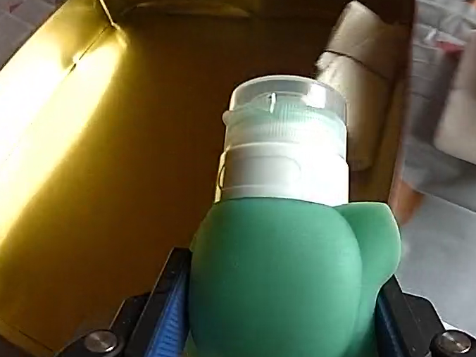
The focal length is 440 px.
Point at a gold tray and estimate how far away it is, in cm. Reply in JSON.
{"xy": [84, 159], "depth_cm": 26.9}
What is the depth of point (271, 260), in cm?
9.3
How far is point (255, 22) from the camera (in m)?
0.322
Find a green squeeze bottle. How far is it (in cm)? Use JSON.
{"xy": [291, 264], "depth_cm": 9.2}
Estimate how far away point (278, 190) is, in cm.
10.3
